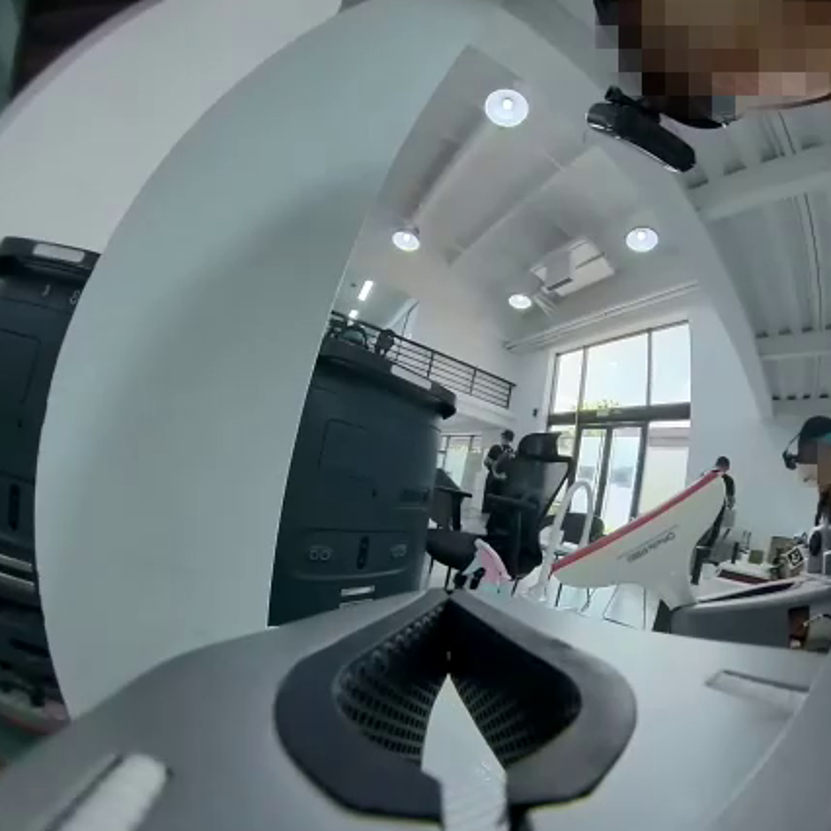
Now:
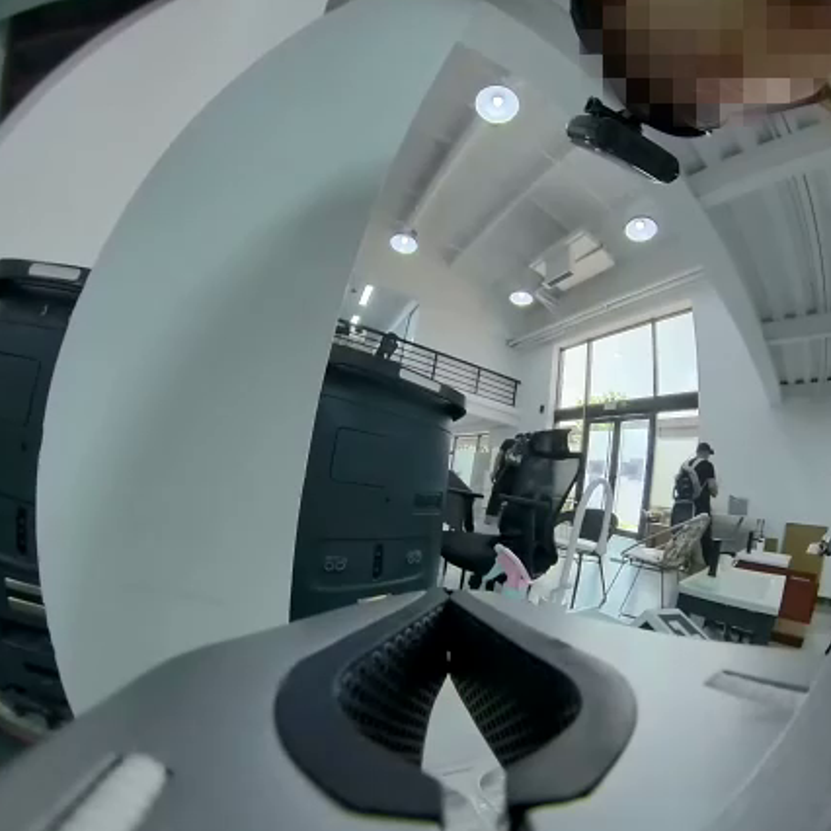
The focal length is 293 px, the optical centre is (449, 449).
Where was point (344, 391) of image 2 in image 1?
[334, 383]
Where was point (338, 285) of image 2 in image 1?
[332, 277]
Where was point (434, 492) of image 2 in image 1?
[420, 488]
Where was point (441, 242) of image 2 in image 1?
[444, 242]
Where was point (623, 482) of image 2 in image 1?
[612, 489]
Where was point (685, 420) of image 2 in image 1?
[677, 430]
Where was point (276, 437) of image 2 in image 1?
[264, 420]
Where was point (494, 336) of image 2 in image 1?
[491, 338]
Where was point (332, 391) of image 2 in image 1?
[322, 383]
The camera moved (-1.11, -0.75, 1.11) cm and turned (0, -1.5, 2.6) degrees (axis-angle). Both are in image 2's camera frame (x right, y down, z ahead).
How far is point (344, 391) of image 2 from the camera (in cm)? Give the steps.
Same point in image 1: (334, 383)
Lens distortion: small
With the camera's turn undone = (334, 383) rotated by (0, 1.5, -2.6) degrees = (340, 389)
Shift in x = 340 - 344 = -4 px, too small to triangulate
Estimated depth ~ 62.2 cm
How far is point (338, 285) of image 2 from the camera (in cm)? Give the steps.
Same point in image 1: (332, 277)
Lens distortion: too large to triangulate
Estimated depth ~ 20.1 cm
